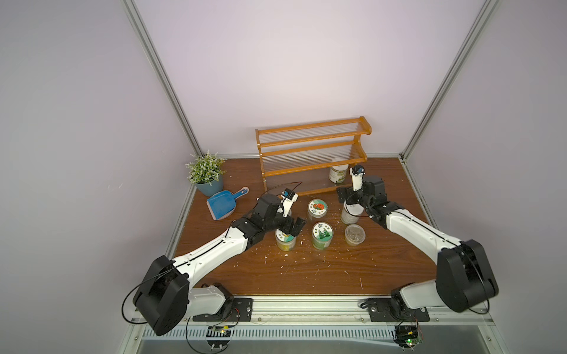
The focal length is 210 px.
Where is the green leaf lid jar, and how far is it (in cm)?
(322, 232), 84.5 cm
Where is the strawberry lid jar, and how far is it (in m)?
(317, 208), 0.916 m
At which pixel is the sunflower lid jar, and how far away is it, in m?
(285, 242), 0.827 m
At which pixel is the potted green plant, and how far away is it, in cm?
(206, 171), 97.2 cm
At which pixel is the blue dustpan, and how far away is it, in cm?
(221, 204), 102.8 cm
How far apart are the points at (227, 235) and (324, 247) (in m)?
0.455
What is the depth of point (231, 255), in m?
0.549
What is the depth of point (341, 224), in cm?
96.5
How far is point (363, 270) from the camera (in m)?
0.835
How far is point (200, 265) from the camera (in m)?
0.463
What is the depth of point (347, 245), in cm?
89.5
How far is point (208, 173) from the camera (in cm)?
96.5
